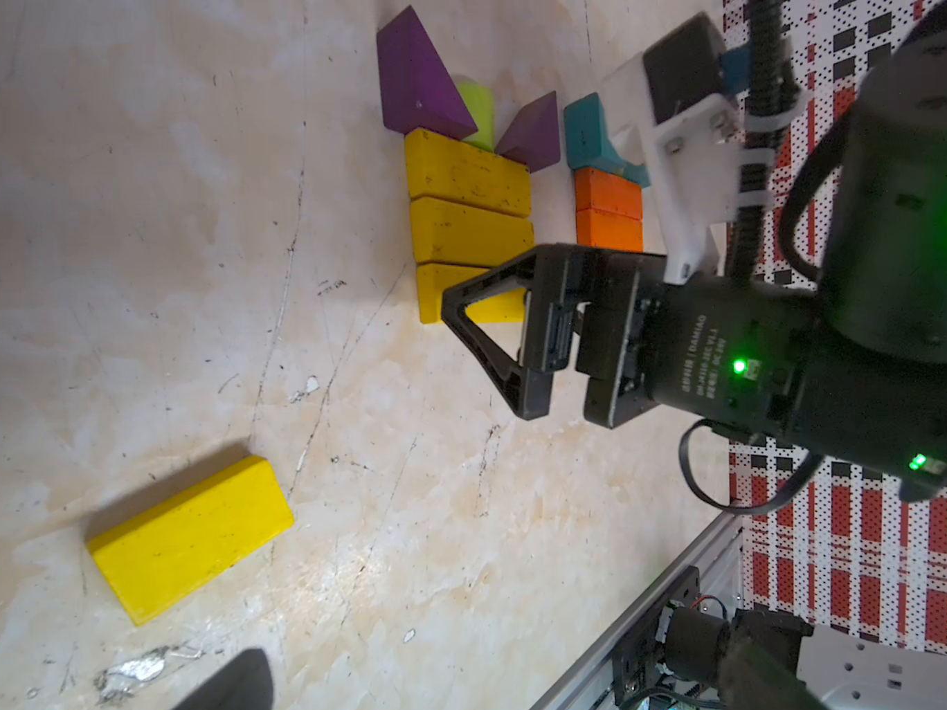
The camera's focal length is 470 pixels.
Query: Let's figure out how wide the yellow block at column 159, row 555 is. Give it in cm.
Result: 3.2cm
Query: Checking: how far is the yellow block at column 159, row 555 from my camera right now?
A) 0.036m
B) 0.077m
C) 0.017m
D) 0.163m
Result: D) 0.163m
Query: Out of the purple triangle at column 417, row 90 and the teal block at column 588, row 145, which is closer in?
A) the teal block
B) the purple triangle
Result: B) the purple triangle
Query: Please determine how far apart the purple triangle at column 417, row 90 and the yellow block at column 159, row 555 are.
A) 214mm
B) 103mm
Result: A) 214mm
